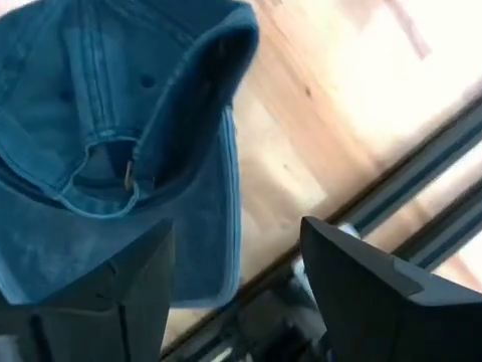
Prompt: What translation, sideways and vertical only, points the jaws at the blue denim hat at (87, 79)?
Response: 0.089 m left, 0.042 m up.

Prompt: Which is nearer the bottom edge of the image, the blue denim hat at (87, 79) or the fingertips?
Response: The fingertips.

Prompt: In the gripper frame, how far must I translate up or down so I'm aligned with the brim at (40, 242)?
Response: 0.057 m down.

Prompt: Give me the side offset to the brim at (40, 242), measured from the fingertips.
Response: 0.124 m left.

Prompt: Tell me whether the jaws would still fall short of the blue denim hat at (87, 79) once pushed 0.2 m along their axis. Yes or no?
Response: No.

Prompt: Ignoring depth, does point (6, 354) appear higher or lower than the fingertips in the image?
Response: Lower.

